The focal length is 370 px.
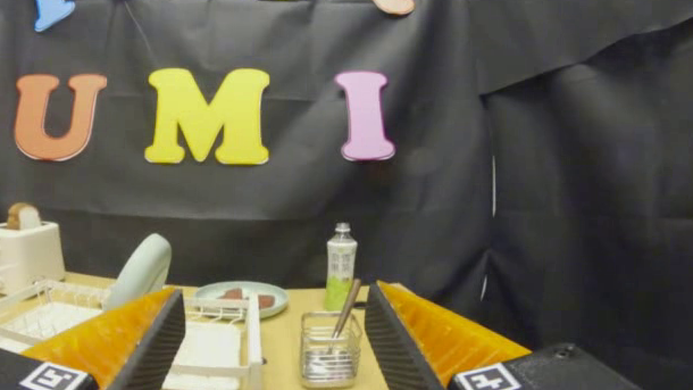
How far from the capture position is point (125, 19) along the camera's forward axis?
84.3cm

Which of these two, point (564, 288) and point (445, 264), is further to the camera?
point (445, 264)

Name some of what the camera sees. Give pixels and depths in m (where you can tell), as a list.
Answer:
- rack (43,315): 0.430 m
- spoon (347,308)
- pale plate (142,270)

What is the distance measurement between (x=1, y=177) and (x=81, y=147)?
305 millimetres

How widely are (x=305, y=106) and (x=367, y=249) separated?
51.5 cm

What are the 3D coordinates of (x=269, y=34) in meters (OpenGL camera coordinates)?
(-0.223, 0.562, -1.006)

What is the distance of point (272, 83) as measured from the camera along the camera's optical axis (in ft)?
3.31

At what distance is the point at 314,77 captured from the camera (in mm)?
1048

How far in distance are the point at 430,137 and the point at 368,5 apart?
556mm

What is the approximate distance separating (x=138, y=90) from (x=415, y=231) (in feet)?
3.11

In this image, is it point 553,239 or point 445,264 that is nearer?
point 553,239

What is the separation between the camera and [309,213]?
1.03 m

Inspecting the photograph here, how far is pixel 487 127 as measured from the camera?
1.16 metres

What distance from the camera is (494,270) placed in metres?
1.10

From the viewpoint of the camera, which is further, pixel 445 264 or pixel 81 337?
pixel 445 264

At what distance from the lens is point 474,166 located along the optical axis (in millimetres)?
1137

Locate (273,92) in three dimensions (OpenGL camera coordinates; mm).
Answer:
(-209, 339, -1010)

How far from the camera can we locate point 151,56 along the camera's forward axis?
0.88 m
